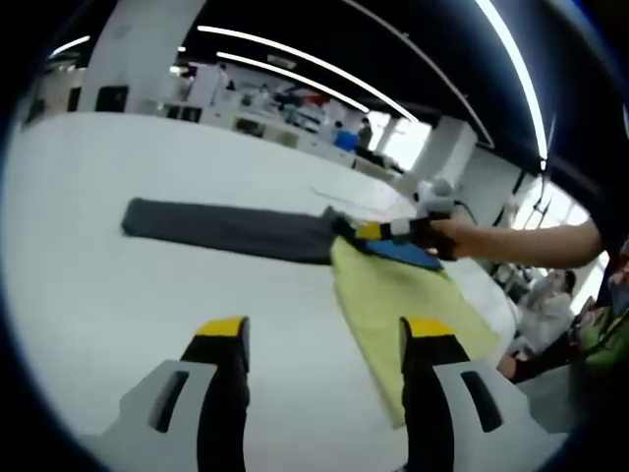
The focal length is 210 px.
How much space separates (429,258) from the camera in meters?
0.485

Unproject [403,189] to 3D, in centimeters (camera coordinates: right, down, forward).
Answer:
(109.4, -56.7, 266.7)

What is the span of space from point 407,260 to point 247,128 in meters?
4.837

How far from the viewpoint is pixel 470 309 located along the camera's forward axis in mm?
363

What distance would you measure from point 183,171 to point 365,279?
0.409 metres

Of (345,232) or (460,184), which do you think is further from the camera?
(460,184)

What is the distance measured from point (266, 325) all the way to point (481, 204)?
5136 mm

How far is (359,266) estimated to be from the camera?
0.329m

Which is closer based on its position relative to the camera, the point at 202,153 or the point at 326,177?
the point at 202,153

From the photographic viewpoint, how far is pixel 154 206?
22.9 cm

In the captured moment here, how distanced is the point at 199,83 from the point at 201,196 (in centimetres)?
213.5

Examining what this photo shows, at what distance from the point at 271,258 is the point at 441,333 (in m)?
0.224

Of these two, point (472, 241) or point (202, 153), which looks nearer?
point (472, 241)

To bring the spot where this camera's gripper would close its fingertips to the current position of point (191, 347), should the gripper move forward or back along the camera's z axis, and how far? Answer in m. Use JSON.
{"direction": "back", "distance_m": 0.057}

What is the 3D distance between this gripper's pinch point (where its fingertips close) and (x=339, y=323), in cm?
10.8

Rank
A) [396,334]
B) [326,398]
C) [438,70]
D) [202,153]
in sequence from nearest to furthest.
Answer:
[326,398], [396,334], [202,153], [438,70]

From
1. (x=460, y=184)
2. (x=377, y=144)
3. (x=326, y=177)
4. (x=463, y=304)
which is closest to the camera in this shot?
(x=463, y=304)

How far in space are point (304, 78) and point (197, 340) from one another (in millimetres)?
6598

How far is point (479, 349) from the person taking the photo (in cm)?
25.0

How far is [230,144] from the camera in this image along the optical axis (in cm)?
67.5

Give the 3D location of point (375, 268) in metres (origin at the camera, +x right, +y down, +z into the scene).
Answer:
(0.091, 0.065, 0.347)

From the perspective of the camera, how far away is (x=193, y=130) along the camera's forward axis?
669 millimetres

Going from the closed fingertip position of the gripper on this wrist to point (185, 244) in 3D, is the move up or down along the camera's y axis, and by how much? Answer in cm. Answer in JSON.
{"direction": "up", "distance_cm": 3.4}

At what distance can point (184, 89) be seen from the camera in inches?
57.36

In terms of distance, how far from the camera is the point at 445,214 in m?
0.322

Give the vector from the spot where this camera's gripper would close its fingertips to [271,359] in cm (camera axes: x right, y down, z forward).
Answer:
(-4.1, 5.8, 2.5)

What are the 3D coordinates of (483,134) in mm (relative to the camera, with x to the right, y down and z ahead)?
(3678, -2222, 3366)
